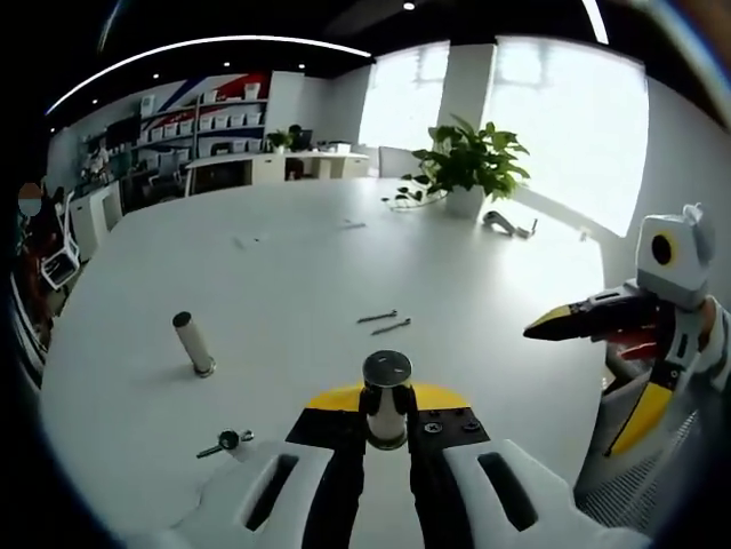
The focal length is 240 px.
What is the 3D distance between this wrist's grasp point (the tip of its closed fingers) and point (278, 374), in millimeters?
134

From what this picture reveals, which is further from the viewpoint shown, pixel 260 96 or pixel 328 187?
pixel 260 96

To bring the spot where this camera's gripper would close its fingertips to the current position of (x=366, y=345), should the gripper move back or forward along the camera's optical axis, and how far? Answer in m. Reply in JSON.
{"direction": "forward", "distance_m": 0.135}

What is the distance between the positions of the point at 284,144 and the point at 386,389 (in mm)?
3330

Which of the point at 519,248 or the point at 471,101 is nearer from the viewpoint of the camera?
the point at 519,248

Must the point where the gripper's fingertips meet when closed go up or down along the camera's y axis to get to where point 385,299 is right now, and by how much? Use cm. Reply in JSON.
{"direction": "up", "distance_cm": 3.1}

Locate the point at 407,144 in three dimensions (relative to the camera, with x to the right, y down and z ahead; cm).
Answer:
(35.9, -189.9, 302.6)

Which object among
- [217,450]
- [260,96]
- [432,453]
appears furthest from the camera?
[260,96]

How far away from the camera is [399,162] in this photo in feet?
5.172

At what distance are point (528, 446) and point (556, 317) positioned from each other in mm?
126

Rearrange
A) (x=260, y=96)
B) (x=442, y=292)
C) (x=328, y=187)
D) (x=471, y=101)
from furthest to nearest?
1. (x=260, y=96)
2. (x=471, y=101)
3. (x=328, y=187)
4. (x=442, y=292)

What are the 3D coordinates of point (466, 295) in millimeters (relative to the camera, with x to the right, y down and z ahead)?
(134, 26, 365)

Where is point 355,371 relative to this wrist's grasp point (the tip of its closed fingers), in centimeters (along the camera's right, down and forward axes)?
(-2.9, 3.0, 10.4)

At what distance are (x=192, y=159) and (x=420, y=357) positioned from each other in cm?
523.5

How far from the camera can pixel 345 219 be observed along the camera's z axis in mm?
582

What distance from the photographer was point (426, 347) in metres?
0.261

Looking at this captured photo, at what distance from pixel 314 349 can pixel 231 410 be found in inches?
4.22

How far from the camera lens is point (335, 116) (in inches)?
157.63

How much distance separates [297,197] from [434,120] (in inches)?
107.96

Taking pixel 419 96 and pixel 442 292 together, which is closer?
pixel 442 292

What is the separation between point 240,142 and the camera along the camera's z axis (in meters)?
3.552

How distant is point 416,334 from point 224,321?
0.749ft

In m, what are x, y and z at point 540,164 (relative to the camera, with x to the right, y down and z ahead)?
(1.536, -1.109, 1.763)

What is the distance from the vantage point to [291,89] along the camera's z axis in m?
3.580

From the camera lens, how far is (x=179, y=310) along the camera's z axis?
0.229 meters

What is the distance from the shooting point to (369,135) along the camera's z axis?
3.520 metres

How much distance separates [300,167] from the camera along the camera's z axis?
3.432 metres
